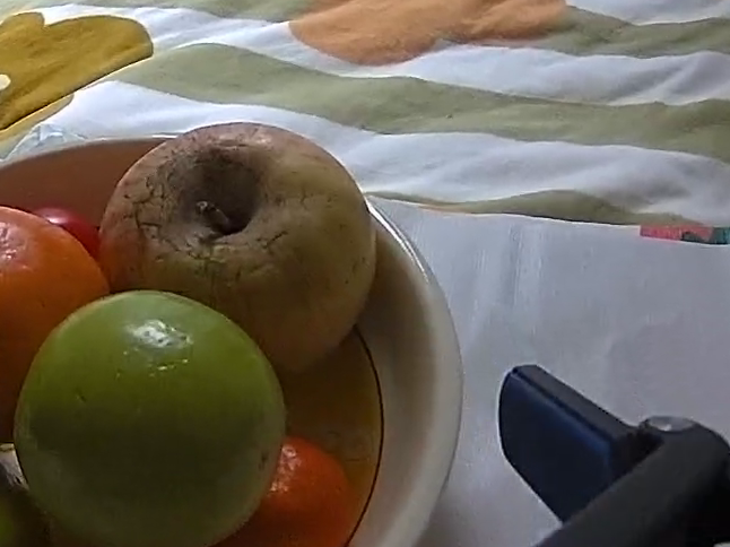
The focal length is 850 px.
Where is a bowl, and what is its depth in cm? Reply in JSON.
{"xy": [428, 374], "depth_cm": 20.4}
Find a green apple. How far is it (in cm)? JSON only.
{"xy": [151, 419], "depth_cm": 12.7}
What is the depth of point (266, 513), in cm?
17.5
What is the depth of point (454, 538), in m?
0.197
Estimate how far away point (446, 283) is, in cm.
26.7
